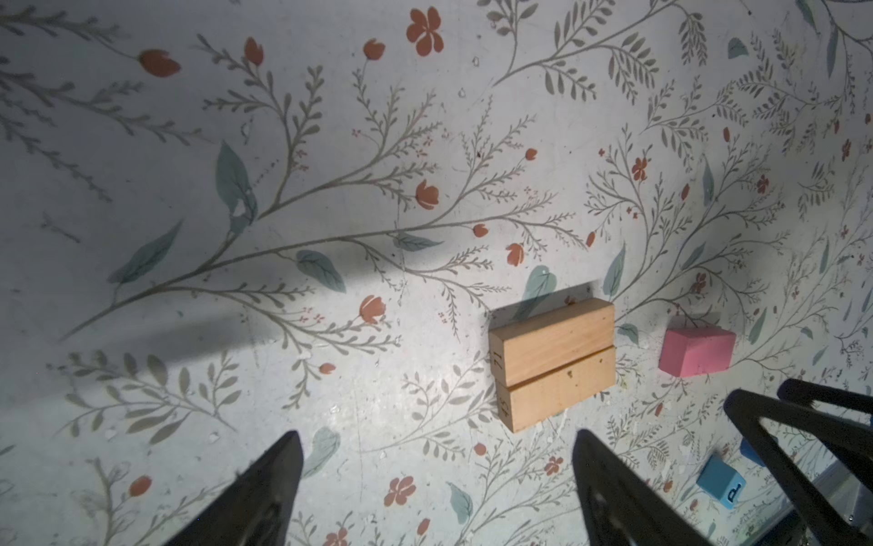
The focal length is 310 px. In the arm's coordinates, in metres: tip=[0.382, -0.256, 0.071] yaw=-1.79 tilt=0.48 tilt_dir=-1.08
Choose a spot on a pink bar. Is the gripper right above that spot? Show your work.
Pink bar: at (698, 349)
Where the gripper would land: (390, 370)
Offset right in the image ≈ 0.220 m
Offset up in the image ≈ -0.020 m (as if seen from straight overhead; perspective puts the point's pixel above the landing spot)
Image right, in the arm's axes = (cos(yaw), sin(yaw)) = (cos(-1.79), sin(-1.79)) = (-0.217, -0.976)
Image up, in the arm's axes = (-sin(yaw), cos(yaw)) = (0.976, -0.217)
Move = offset right * image right + offset up * image up = 0.220 * (-0.217, -0.976) + (-0.020) * (0.976, -0.217) = (-0.067, -0.210) m
Goal = tip + move = (0.382, -0.256) + (-0.067, -0.210) = (0.315, -0.466) m
Distance to move = sqrt((-0.067)^2 + (-0.210)^2) = 0.220 m
Lined up (within 0.02 m)? 0.220 >= 0.02, so no
